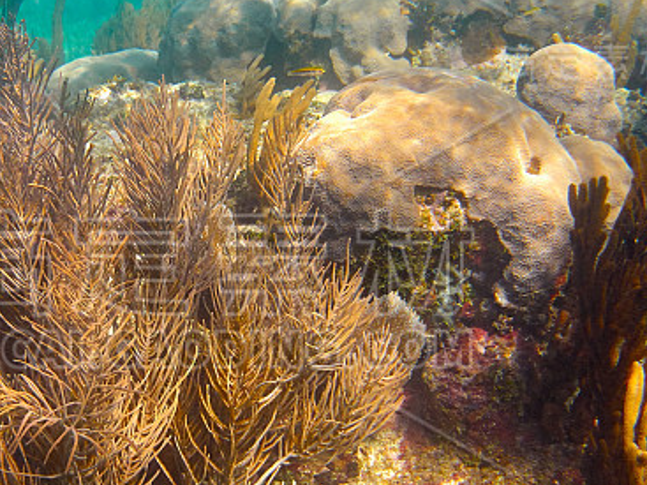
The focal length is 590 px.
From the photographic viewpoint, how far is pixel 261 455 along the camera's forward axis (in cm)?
256

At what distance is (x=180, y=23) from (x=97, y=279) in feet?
21.8

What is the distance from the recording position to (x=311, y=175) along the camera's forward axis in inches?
149

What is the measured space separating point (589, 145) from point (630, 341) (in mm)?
2003

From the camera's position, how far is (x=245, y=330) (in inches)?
96.2

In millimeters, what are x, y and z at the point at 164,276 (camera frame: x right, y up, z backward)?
(-781, -163, -2753)

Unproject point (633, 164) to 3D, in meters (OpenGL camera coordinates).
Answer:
(2.07, 0.51, -4.71)

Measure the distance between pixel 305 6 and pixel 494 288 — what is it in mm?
5570

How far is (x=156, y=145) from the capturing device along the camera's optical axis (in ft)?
10.4

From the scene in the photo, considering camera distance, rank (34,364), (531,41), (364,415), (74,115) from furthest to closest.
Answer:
(531,41)
(74,115)
(364,415)
(34,364)

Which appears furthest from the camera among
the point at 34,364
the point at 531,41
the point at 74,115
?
the point at 531,41

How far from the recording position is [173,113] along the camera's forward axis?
3396 mm

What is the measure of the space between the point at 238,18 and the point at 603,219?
562 cm

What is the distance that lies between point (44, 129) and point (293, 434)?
2184 mm

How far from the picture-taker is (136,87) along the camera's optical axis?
657cm

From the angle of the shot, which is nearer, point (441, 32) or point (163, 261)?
point (163, 261)

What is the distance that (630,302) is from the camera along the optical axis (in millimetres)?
3385

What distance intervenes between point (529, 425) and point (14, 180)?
9.81ft

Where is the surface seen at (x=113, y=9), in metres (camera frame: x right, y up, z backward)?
(-7.68, 8.42, -20.78)

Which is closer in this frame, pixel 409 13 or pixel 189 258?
pixel 189 258

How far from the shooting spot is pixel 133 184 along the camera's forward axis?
3147 millimetres

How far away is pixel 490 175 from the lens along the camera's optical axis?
3892 millimetres

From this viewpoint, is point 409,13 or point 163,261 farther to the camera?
point 409,13
